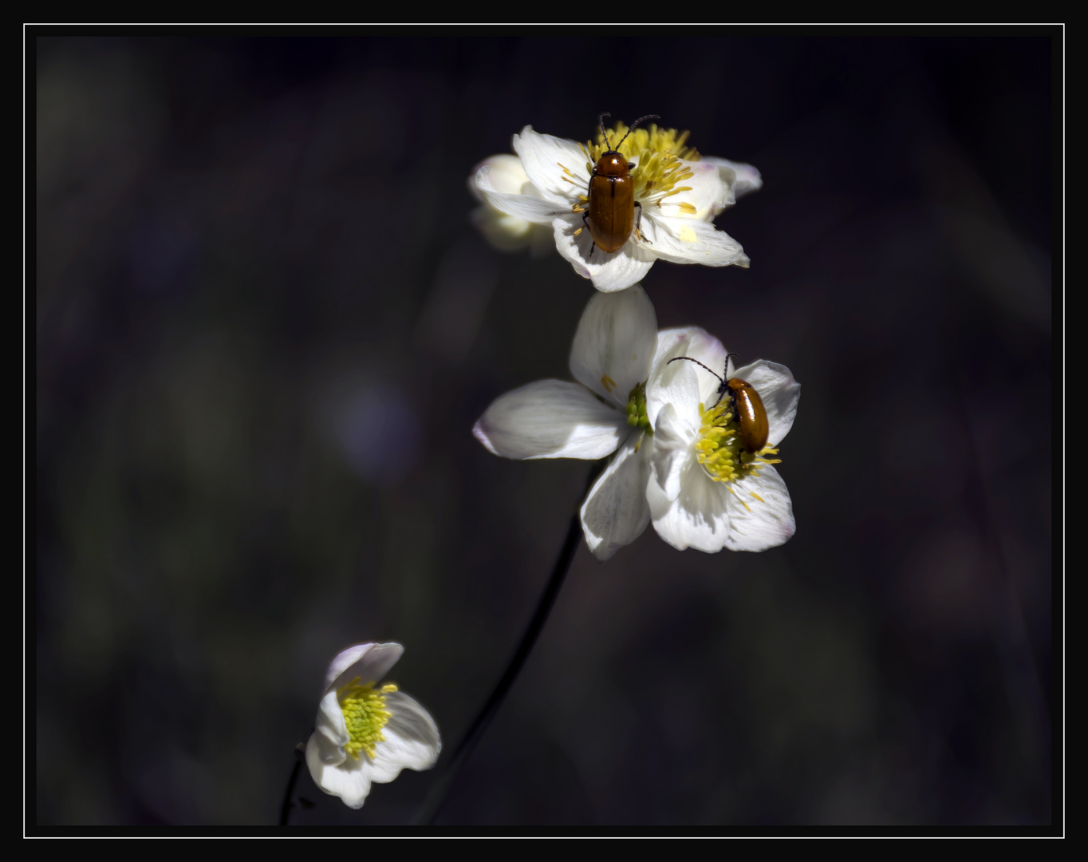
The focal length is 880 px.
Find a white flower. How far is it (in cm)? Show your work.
Position in the image: (655, 188)
Opposite edges: (477, 182), (755, 188)
Apparent size = √((755 − 477)² + (188 − 182)²) = 278 px
True size ≈ 2.6 cm
Depth = focal length × true size / apparent size = 880 × 2.6 / 278 = 8.2 cm
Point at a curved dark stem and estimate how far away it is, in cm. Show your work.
Position in the image: (514, 664)
Opposite edges: (426, 824), (601, 461)
Apparent size = √((601 − 426)² + (824 − 461)²) = 403 px
True size ≈ 3.5 cm
Depth = focal length × true size / apparent size = 880 × 3.5 / 403 = 7.6 cm
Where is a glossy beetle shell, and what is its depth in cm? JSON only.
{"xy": [610, 203], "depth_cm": 7.5}
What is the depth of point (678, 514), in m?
0.074
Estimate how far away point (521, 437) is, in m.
0.075
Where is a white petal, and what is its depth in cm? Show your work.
Position in the image: (550, 424)
Opposite edges: (475, 424), (628, 425)
Apparent size = √((628 − 475)² + (425 − 424)²) = 153 px
True size ≈ 1.3 cm
Depth = focal length × true size / apparent size = 880 × 1.3 / 153 = 7.5 cm
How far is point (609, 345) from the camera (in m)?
0.076
